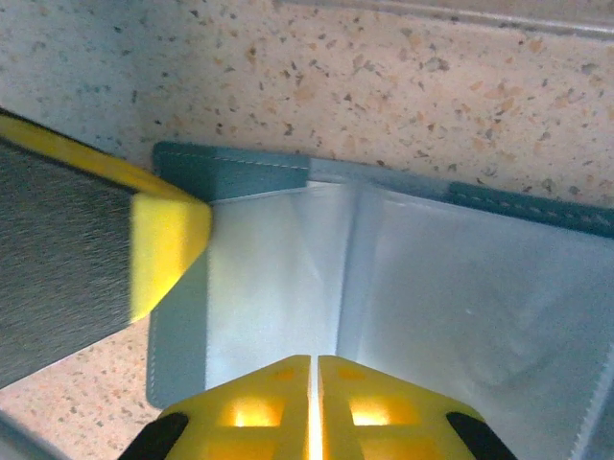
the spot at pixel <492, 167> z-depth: 9.8 centimeters
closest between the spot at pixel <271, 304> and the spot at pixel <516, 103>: the spot at pixel <516, 103>
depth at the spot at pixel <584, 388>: 10.3 centimeters
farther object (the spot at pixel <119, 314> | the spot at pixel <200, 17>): the spot at pixel <200, 17>
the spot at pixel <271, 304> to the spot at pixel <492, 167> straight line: 8.1 centimeters
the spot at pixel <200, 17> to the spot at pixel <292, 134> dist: 4.7 centimeters
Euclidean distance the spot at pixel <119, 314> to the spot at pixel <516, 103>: 11.2 centimeters
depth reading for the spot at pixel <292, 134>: 11.4 centimeters
